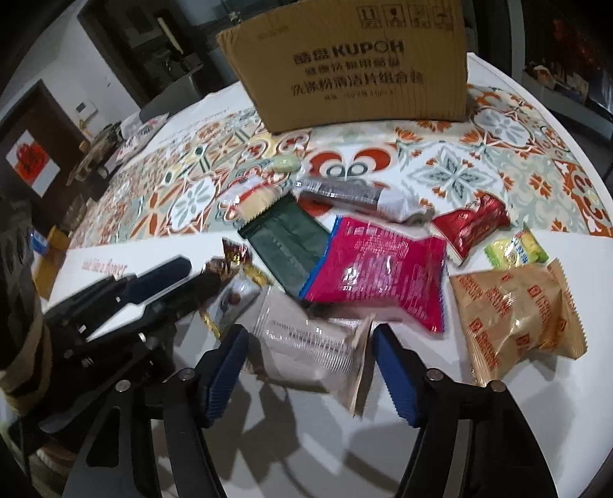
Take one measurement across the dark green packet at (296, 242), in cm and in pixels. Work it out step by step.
Physical span ≈ 4.5 cm
Opposite edges: (267, 266), (320, 224)
Span in pixels = √((320 - 267)² + (266 - 224)²) = 68 px
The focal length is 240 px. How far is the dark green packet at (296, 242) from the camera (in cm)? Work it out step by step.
Depth = focal length × physical span / span in pixels = 240 × 4.5 / 68 = 15.9 cm
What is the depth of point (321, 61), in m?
0.160
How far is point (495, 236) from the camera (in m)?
0.121
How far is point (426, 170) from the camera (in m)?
0.165
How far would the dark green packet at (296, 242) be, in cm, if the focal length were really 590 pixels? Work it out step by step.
Depth = focal length × physical span / span in pixels = 590 × 4.5 / 68 = 39.0 cm
